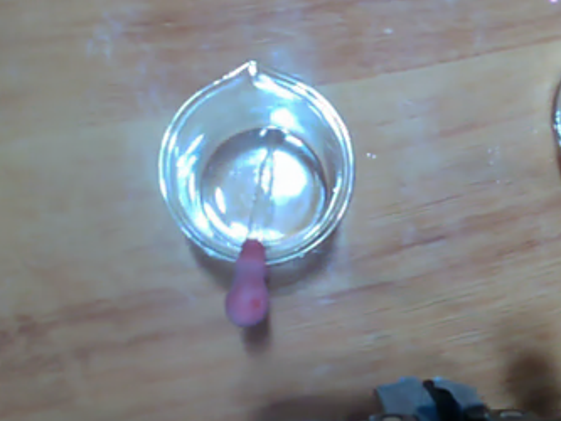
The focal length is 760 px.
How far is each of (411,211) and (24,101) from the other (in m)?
0.192

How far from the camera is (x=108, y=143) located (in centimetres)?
36.6

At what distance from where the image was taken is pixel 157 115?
36.7 cm

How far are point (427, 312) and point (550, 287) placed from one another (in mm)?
60

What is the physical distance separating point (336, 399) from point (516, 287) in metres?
0.101

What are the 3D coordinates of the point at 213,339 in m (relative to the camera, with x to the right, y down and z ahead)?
(-0.032, 0.061, 0.360)

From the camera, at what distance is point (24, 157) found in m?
0.366

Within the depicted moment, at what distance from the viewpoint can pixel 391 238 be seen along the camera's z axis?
364 millimetres

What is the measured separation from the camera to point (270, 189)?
0.365 metres

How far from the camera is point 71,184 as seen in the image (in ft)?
1.197

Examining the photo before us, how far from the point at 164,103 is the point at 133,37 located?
35mm

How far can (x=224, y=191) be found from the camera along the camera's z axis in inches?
14.37

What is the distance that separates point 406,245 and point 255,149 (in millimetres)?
86

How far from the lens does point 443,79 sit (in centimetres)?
36.9

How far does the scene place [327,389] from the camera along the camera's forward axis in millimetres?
359

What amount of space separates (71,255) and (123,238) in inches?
1.01

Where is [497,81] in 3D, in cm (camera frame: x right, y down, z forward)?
(10.5, -6.2, 36.9)

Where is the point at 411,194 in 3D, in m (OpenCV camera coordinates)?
(0.063, -0.008, 0.365)
